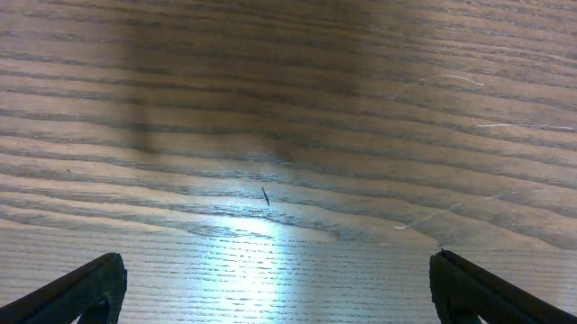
Question: Which object lies further away from the lens, the spot at (213, 58) or the spot at (385, 303)?
Answer: The spot at (385, 303) is farther.

Question: Between the spot at (262, 269) and the spot at (385, 303), what's the distance?
Answer: Looks like 0.078 m.

Question: Please compute the straight-line distance between the spot at (249, 106) and the spot at (539, 13).
Answer: My estimate is 0.158 m.

